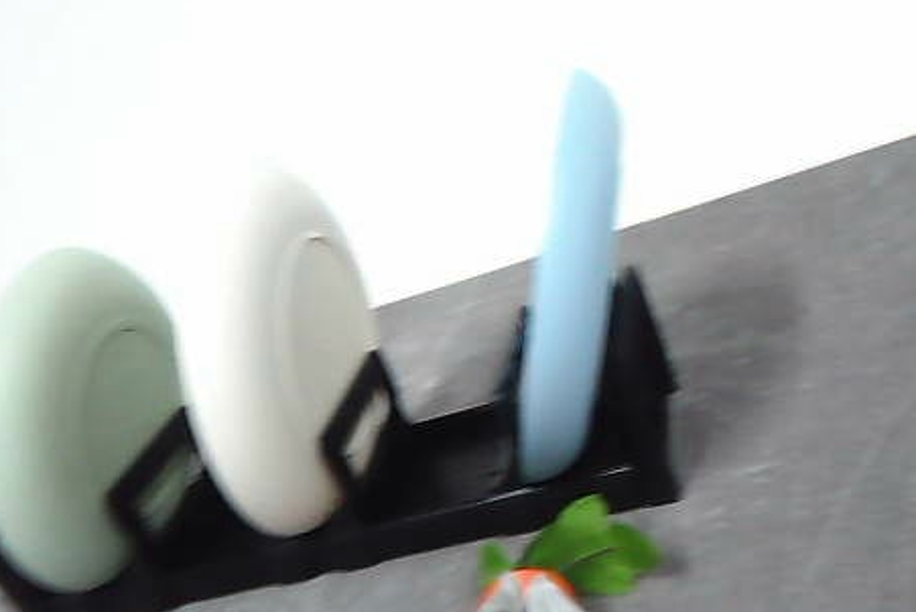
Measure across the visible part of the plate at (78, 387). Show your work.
Real size: about 16.9 cm
Opposite edges: (15, 567), (117, 265)
Apparent size = sqrt((117 - 15)^2 + (567 - 265)^2) = 319 px
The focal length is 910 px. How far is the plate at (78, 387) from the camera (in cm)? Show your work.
Distance = focal length * real size / apparent size = 910 * 16.9 / 319 = 48.2 cm
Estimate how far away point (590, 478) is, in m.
0.45
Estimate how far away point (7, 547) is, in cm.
47.2
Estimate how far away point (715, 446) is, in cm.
46.8
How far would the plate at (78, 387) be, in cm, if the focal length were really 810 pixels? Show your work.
Distance = focal length * real size / apparent size = 810 * 16.9 / 319 = 42.9 cm
